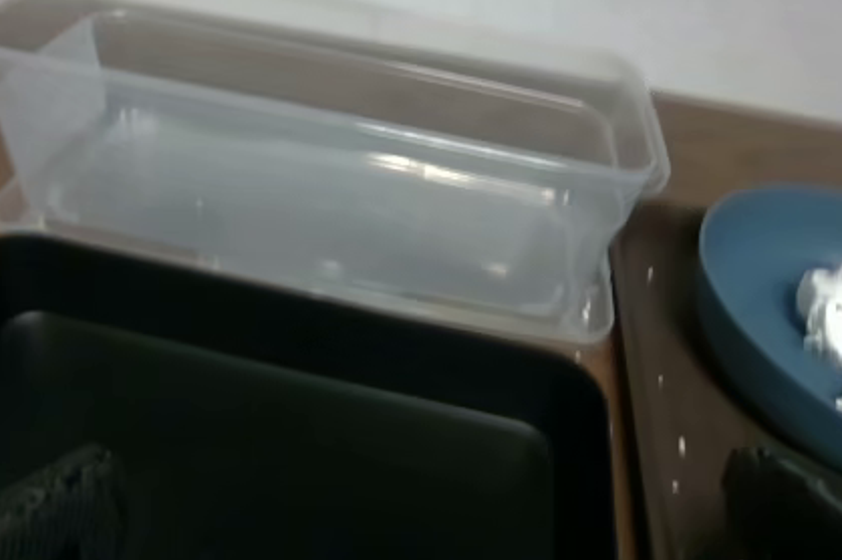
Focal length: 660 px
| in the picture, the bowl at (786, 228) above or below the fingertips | above |
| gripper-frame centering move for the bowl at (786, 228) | 21.5 centimeters right, 8.7 centimeters down |
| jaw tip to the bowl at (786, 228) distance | 36.4 centimeters |
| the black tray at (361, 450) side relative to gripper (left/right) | left |
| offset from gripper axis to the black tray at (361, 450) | 2.4 centimeters left, 11.9 centimeters down |
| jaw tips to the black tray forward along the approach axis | 13.2 centimeters |
